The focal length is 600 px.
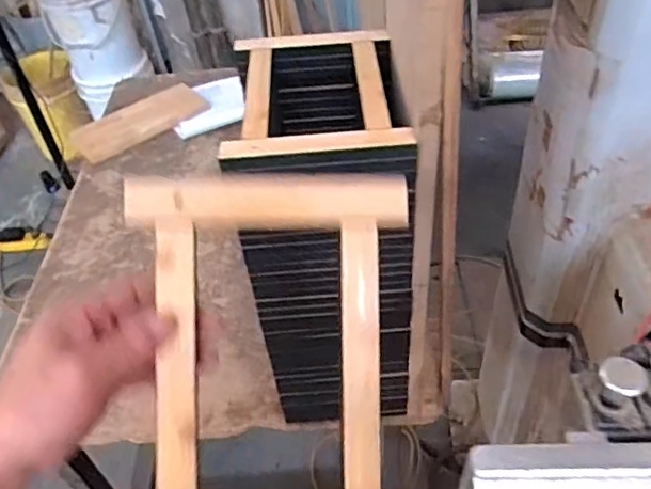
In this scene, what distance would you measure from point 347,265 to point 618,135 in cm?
58.5

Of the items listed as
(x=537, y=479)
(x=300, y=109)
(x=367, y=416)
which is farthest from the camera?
(x=300, y=109)

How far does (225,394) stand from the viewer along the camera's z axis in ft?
3.138

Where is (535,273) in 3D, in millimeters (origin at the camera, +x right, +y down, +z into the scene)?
(369, 52, 1055)

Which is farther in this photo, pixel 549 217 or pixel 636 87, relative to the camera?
pixel 549 217

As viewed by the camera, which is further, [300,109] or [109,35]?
[109,35]

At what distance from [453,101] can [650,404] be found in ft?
1.111

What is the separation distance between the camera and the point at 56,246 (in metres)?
1.272

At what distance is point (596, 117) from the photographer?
800 mm

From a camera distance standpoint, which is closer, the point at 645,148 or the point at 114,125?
the point at 645,148

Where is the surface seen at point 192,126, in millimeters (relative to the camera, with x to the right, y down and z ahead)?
(-350, -311, 1582)

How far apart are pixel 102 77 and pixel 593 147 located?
7.522 feet

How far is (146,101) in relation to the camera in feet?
5.514

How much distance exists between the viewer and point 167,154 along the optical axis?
1522mm

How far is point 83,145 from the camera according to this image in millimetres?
1489

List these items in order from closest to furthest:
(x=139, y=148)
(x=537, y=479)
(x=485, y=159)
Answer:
1. (x=537, y=479)
2. (x=139, y=148)
3. (x=485, y=159)

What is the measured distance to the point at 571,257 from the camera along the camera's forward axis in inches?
38.34

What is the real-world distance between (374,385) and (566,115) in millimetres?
623

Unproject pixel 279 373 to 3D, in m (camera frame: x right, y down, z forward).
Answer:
(-0.064, 0.176, 0.824)

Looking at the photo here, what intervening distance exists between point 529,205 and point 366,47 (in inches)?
20.78

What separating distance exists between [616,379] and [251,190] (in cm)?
24.8

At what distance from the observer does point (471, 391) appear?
69.96 inches

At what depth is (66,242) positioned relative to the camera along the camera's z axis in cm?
129.2
